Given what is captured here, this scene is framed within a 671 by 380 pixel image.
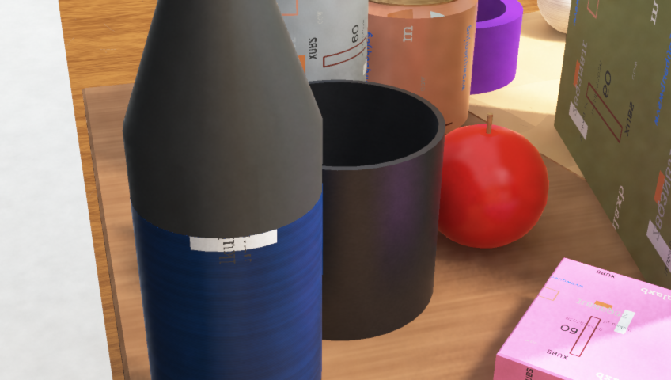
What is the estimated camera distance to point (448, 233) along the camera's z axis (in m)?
0.455

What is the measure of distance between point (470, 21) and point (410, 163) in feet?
0.671

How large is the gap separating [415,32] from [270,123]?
11.48 inches

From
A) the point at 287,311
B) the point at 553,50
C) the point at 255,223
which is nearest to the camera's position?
the point at 255,223

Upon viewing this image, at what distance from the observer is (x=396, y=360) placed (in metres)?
0.393

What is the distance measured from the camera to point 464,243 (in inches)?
17.99

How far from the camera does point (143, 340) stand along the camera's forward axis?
40.4 centimetres

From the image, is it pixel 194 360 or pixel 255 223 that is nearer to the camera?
pixel 255 223

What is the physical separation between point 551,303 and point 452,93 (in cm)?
20.6

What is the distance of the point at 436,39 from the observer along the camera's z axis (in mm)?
535

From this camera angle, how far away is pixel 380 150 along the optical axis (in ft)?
1.481

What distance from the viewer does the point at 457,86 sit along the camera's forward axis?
561 millimetres

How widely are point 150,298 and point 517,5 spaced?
445 millimetres

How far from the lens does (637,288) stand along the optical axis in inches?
15.53

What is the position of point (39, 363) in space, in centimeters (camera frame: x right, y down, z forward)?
(-54.2, 31.9, 168.6)

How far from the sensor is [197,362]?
0.943ft

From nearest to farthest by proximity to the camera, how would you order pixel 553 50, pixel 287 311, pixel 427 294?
1. pixel 287 311
2. pixel 427 294
3. pixel 553 50

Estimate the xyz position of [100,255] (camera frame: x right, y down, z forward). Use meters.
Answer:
(-0.280, 0.078, 1.098)

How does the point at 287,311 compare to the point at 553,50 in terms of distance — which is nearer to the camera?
the point at 287,311

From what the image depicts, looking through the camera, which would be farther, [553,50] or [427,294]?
[553,50]

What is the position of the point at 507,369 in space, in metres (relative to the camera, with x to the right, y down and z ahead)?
(0.067, 0.070, 0.357)

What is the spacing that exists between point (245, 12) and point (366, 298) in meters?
0.179

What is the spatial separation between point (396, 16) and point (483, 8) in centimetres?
17.7
